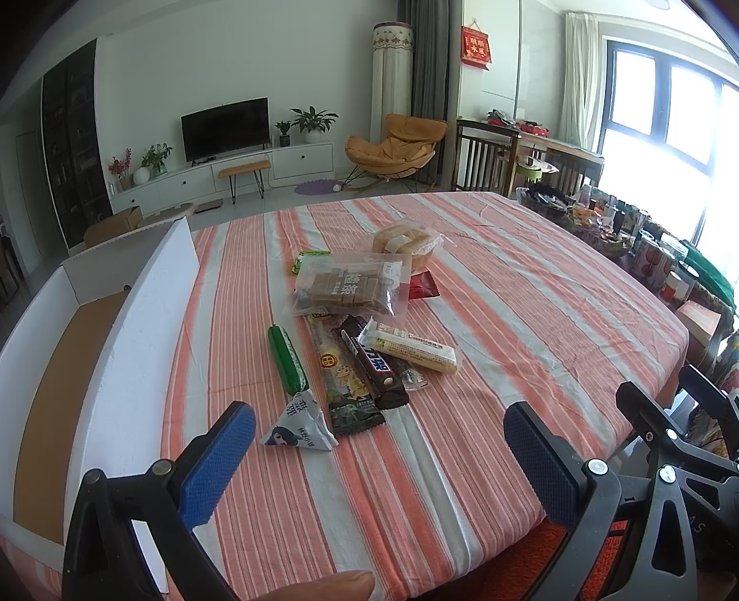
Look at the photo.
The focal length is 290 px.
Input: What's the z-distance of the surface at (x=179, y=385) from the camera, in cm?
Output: 25.8 centimetres.
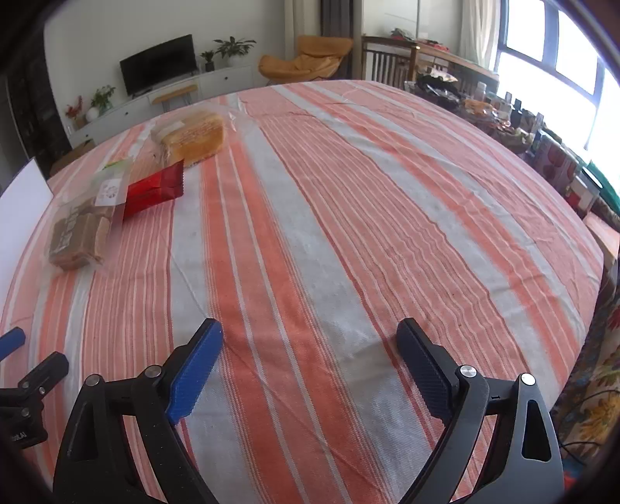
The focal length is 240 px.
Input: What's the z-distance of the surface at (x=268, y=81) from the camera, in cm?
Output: 213.2 centimetres.
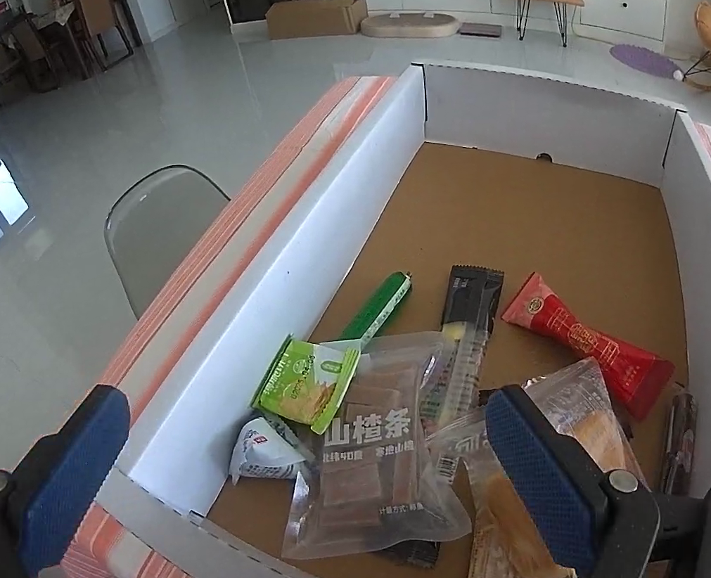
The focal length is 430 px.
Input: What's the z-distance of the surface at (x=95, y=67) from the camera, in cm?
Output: 290.2 centimetres.
